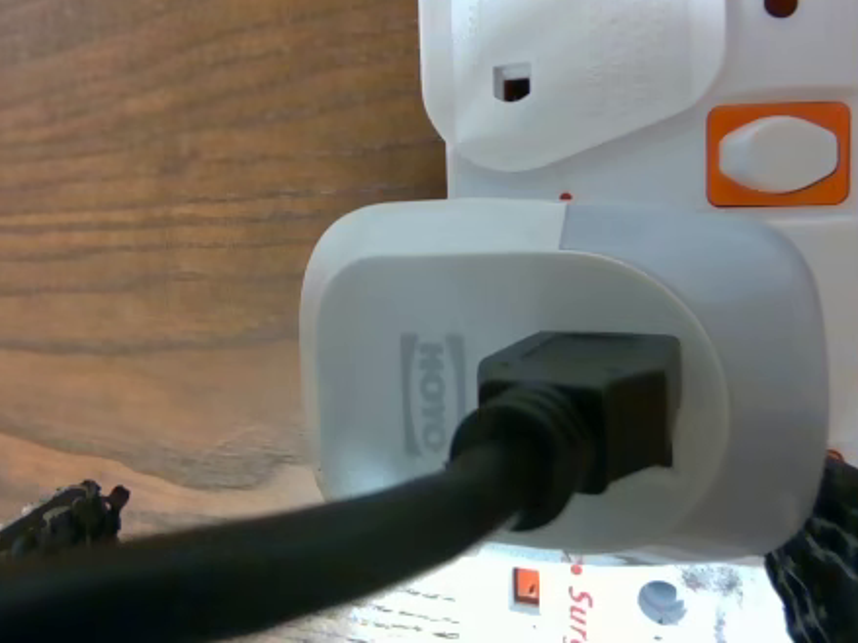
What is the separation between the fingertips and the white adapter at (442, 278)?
3.9 centimetres
